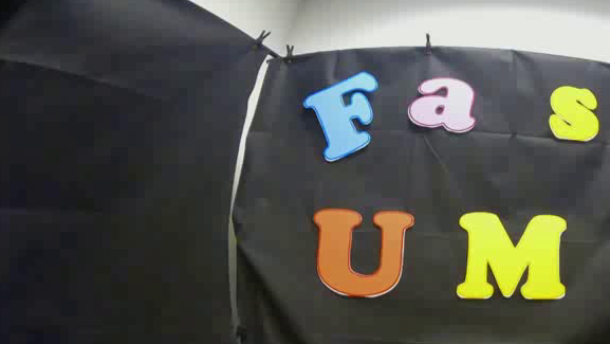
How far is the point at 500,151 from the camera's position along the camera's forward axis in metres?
0.900

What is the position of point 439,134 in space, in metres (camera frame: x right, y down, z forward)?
(0.403, -0.140, 0.990)

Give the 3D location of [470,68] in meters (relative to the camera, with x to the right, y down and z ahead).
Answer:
(0.529, -0.442, 1.046)

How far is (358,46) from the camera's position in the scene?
4.473 ft

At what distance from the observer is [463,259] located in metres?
0.829

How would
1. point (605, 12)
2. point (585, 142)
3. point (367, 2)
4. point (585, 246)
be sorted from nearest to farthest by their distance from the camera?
1. point (585, 246)
2. point (585, 142)
3. point (605, 12)
4. point (367, 2)

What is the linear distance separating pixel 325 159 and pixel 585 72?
0.982 meters

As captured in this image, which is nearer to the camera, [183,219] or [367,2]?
[183,219]

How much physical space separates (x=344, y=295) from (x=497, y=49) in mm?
1100

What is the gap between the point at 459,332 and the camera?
29.57 inches

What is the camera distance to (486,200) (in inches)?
34.15

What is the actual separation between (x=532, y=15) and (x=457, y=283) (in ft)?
4.475

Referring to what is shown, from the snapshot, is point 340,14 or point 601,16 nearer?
point 601,16

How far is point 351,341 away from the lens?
853 mm

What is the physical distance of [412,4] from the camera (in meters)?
1.399

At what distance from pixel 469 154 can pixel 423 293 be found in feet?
1.631

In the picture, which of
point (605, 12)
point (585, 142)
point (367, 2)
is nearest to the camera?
point (585, 142)

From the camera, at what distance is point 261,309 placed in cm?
97.8

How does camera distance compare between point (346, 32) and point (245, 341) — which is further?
point (346, 32)

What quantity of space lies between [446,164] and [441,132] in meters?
0.123

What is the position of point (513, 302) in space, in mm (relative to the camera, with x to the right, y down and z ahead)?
(553, 398, 722)

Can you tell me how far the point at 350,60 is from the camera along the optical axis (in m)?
1.222

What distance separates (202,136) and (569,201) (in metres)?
1.115
